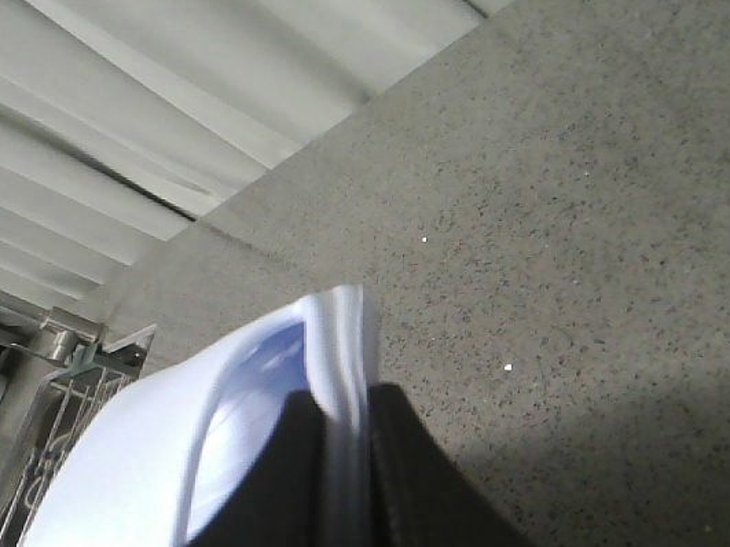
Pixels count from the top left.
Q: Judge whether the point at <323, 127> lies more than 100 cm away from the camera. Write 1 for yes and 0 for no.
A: 0
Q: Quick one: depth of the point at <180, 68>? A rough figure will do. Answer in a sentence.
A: The depth of the point at <180, 68> is 72 cm.
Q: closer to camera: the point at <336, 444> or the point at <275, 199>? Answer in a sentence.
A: Of the point at <336, 444> and the point at <275, 199>, the camera is closer to the point at <336, 444>.
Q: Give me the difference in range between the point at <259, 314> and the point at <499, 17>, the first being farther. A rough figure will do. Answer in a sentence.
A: Measured from the camera, the point at <259, 314> sits behind the point at <499, 17> by 11 cm.
